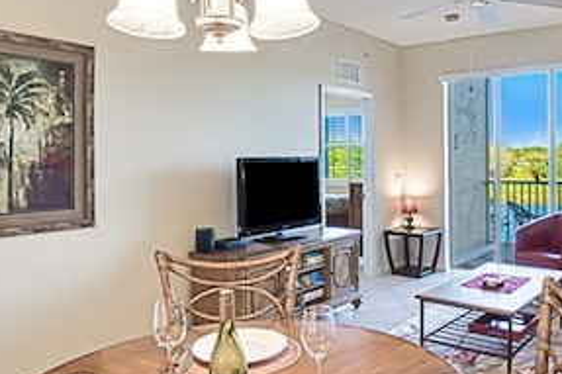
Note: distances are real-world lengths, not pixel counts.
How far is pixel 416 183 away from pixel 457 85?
128cm

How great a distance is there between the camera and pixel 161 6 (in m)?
1.48

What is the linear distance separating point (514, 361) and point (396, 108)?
369 centimetres

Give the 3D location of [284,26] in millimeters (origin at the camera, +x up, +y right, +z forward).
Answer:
(468, 16, 1591)

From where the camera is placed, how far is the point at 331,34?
5498 mm

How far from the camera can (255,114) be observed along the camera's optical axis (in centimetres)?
467

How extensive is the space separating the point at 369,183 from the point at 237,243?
8.27 feet

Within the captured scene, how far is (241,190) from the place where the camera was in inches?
167

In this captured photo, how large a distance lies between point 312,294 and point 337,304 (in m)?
0.32

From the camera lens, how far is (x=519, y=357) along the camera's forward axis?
3608mm

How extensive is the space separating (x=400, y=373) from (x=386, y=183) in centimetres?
505

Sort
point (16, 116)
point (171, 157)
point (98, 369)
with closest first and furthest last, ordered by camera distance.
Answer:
1. point (98, 369)
2. point (16, 116)
3. point (171, 157)

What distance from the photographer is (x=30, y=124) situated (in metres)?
3.20

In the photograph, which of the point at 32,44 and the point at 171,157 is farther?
the point at 171,157

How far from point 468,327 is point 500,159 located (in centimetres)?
311

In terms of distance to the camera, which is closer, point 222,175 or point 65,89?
point 65,89

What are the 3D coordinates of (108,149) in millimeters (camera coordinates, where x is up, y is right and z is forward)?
(242, -1066, 3593)

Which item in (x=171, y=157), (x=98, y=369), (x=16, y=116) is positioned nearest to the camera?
(x=98, y=369)

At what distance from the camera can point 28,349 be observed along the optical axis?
129 inches

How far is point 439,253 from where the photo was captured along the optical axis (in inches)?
252

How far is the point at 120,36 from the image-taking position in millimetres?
3651

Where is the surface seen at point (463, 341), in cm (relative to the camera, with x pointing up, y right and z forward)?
(-109, 130, 389)

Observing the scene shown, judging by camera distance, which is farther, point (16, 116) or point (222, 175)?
point (222, 175)
